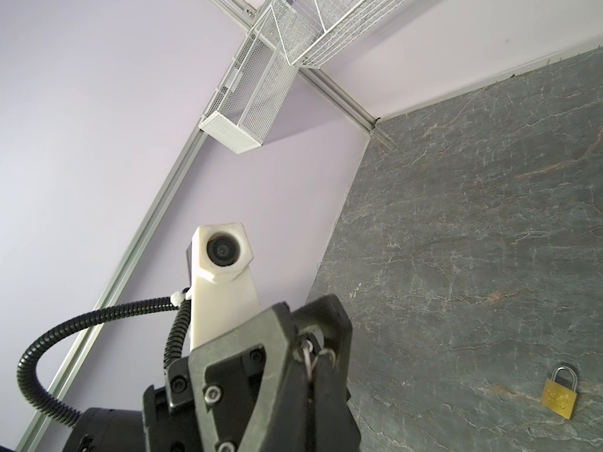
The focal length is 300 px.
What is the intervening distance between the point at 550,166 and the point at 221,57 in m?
0.67

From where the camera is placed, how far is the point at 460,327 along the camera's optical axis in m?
0.41

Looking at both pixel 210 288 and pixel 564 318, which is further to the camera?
pixel 564 318

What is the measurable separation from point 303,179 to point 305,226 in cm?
11.5

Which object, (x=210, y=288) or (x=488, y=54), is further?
(x=488, y=54)

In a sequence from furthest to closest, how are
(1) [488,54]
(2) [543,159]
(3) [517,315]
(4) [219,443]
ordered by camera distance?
(1) [488,54], (2) [543,159], (3) [517,315], (4) [219,443]

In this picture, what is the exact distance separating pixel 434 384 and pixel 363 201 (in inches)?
15.49

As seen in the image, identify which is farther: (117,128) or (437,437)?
(117,128)

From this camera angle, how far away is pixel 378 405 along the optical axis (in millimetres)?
469

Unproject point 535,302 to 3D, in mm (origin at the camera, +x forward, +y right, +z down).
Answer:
(352, 274, 83)

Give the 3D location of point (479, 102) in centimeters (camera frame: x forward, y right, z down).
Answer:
(54.1, 33.3, -21.7)

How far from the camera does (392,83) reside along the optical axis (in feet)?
2.28

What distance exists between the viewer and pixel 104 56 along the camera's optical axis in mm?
587

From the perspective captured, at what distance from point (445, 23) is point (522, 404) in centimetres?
54.9

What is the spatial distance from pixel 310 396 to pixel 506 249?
0.42 metres

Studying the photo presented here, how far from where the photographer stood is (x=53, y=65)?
55.4 cm

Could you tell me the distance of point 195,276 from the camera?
17.2cm

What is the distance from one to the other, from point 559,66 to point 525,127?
10.5 cm

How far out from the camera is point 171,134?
63.8 centimetres

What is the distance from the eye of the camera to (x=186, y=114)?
2.134 feet

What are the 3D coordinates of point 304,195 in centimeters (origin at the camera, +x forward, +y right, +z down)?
(77.3, 0.9, -7.5)

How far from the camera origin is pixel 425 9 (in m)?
0.51

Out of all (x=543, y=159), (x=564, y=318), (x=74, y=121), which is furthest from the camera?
(x=74, y=121)
